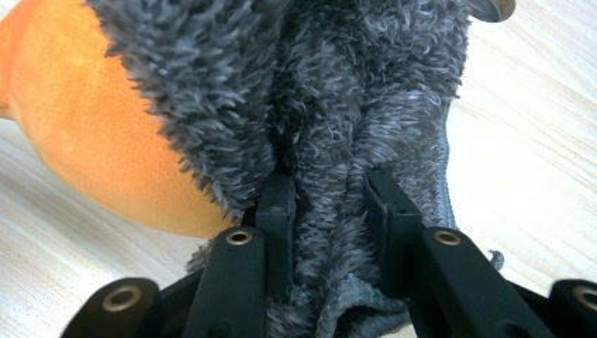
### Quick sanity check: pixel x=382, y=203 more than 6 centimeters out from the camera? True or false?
True.

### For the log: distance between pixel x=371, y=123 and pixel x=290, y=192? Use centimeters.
approx 3.5 centimeters

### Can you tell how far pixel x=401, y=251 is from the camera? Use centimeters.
Roughly 7.4 centimeters.

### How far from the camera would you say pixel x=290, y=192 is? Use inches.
Estimated at 3.3 inches.

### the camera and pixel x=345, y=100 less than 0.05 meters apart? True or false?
False.

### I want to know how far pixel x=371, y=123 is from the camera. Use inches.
3.8 inches.

